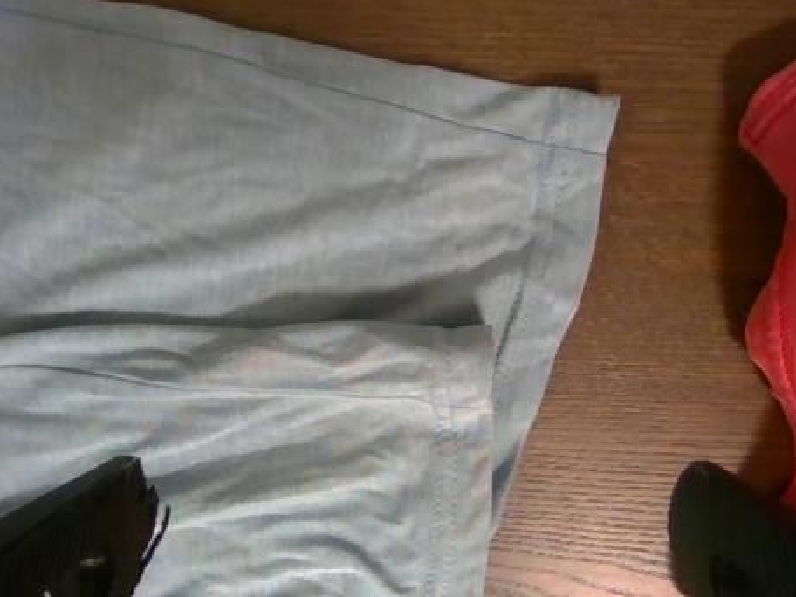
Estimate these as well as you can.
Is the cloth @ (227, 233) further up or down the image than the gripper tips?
up
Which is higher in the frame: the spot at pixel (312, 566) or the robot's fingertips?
the robot's fingertips
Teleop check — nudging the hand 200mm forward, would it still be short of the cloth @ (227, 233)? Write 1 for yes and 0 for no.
0
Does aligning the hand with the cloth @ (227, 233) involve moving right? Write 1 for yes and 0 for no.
0
